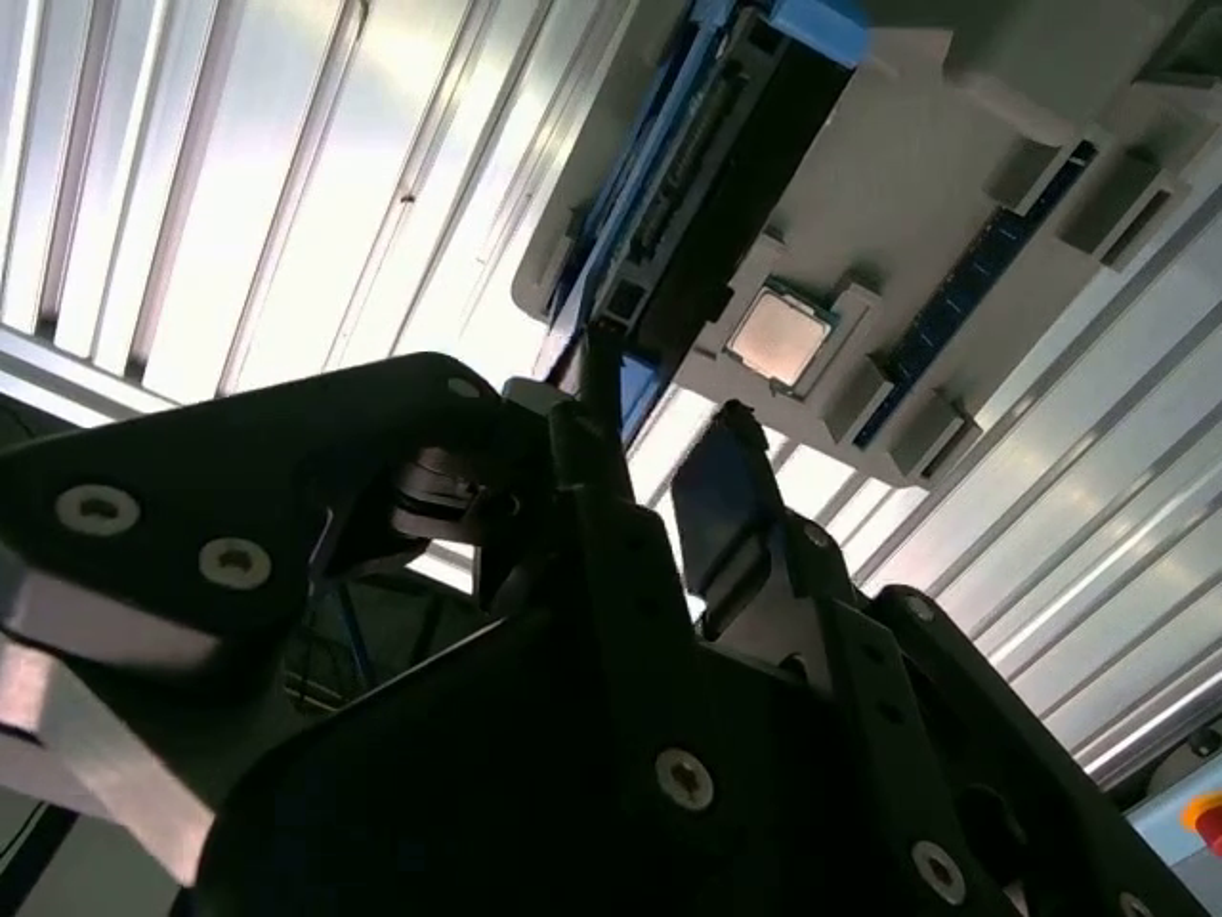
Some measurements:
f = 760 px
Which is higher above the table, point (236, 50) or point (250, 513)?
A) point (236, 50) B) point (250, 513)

B

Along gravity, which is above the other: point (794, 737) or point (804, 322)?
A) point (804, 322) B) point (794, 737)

B

